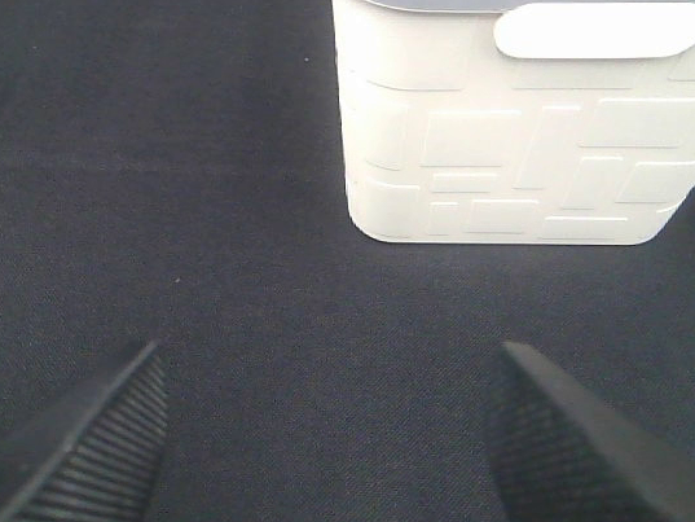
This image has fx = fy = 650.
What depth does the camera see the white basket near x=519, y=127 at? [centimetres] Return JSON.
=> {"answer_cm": 35.0}
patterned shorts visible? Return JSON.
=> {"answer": false}
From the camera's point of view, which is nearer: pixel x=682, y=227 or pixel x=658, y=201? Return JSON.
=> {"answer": "pixel x=658, y=201"}
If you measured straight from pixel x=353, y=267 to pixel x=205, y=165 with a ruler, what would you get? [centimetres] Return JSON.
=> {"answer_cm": 14.6}
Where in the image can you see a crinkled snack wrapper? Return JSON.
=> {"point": null}
